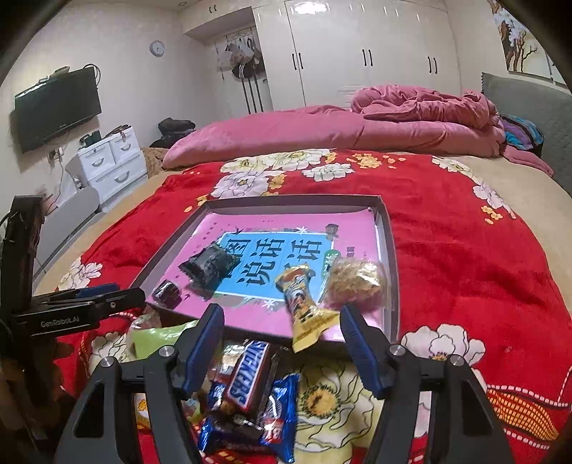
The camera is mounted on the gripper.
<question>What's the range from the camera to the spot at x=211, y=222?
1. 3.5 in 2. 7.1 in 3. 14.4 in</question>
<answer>3.</answer>
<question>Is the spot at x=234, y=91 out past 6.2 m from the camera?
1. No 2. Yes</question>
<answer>1.</answer>
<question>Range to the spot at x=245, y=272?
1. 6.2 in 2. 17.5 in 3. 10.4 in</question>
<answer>3.</answer>
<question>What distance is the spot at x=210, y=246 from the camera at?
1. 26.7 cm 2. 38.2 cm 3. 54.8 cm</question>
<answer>1.</answer>
